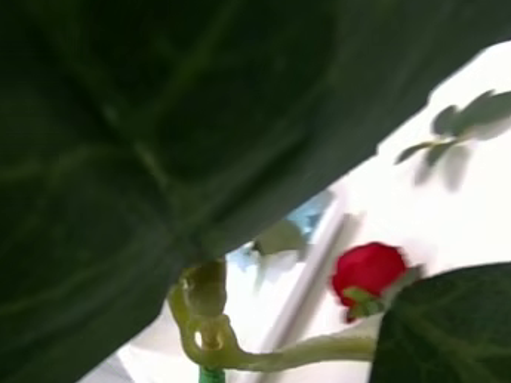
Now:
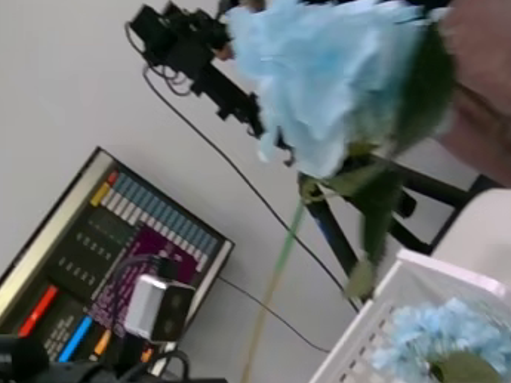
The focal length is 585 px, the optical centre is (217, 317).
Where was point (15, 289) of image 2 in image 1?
out of view
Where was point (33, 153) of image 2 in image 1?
out of view
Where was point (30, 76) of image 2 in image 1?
out of view
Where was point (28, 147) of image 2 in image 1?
out of view
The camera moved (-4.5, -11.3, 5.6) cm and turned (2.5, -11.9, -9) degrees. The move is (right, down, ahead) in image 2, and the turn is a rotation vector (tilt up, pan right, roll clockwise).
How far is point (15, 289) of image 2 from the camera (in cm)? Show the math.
Same point in image 1: out of view, so can't triangulate
Depth by eye ≈ 197.2 cm
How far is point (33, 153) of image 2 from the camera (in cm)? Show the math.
Same point in image 1: out of view, so can't triangulate
Depth by eye ≈ 219.4 cm
